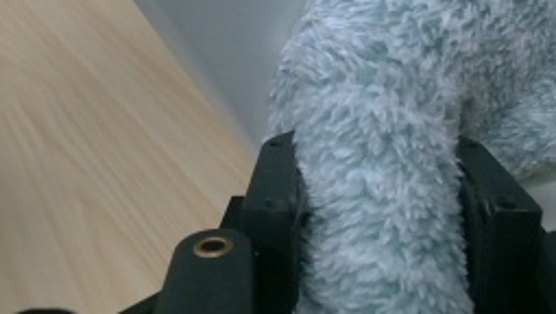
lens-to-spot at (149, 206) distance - 20.1 cm
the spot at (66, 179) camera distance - 22.7 cm
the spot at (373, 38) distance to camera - 9.0 cm
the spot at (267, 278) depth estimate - 7.5 cm
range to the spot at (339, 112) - 8.8 cm
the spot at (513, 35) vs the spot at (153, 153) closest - the spot at (513, 35)
